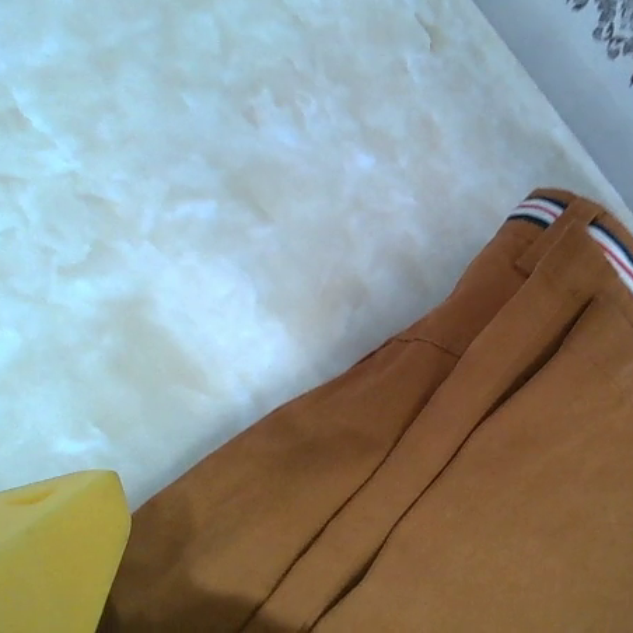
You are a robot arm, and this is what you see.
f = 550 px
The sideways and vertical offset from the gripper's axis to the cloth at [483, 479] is 3.3cm right and 9.1cm down.
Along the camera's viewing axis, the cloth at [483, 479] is 22.3cm out.
